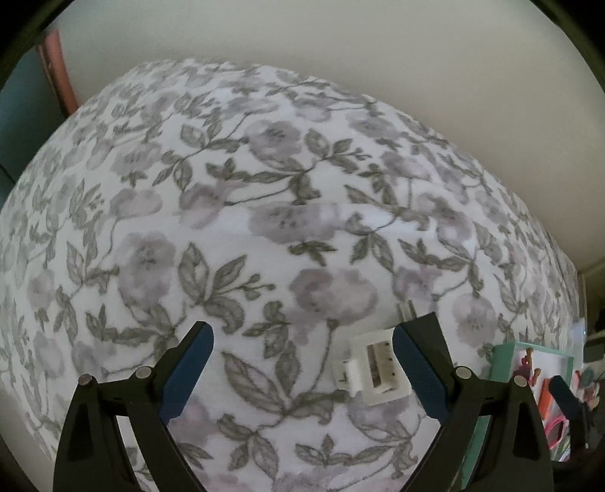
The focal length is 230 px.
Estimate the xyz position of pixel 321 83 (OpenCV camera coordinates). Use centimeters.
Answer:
(3.2, -28.5, 29.7)

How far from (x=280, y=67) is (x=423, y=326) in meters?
0.463

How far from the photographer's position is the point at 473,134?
11.06 inches

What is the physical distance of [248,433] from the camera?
130 millimetres

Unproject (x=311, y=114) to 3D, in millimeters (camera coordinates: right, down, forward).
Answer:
(13, -186, 256)

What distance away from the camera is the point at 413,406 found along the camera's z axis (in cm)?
15.0

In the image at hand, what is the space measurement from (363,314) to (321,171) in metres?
0.142

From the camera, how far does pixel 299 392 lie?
0.147 metres

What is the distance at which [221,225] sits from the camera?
0.173m

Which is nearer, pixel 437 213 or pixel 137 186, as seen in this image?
pixel 137 186

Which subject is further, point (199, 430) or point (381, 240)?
point (381, 240)

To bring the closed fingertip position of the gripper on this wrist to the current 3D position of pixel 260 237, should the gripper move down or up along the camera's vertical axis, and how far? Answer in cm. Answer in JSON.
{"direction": "up", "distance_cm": 5.3}

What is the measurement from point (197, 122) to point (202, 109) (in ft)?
0.111

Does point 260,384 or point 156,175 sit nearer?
point 260,384

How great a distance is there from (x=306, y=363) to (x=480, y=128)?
44.3 centimetres

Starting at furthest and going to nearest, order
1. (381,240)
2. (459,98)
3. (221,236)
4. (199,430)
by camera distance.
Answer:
(459,98) > (381,240) > (221,236) > (199,430)

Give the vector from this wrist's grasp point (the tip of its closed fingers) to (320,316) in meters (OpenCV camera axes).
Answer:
(0.014, 0.007, 0.039)

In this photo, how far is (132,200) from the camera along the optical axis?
0.181 metres

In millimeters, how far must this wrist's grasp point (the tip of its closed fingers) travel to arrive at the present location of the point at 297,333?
37

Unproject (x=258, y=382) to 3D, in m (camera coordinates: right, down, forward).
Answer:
(-0.031, 0.085, 0.146)

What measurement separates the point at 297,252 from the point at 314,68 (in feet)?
1.170

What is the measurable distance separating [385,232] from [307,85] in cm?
27.1

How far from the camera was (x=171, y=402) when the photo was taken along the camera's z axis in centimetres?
6.2

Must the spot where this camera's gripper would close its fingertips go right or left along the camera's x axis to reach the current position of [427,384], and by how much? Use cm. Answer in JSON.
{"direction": "right", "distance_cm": 4.9}

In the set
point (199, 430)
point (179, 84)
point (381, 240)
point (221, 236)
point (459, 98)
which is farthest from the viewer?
point (179, 84)

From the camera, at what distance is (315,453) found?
0.130m

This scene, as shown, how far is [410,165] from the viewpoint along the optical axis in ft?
0.806
